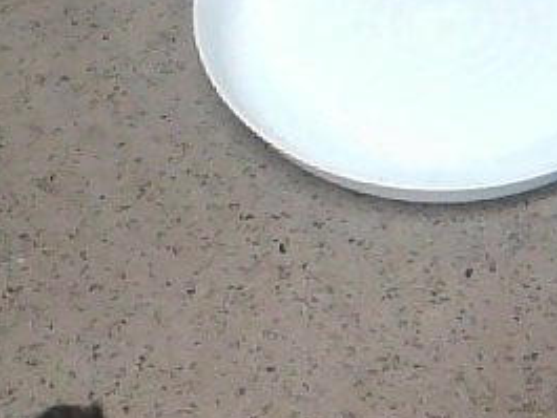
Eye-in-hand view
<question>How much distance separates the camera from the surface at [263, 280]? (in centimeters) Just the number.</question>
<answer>33.5</answer>
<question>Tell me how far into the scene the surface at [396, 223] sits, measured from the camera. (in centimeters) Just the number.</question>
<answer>34.0</answer>
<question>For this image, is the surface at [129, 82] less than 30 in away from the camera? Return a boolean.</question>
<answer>True</answer>
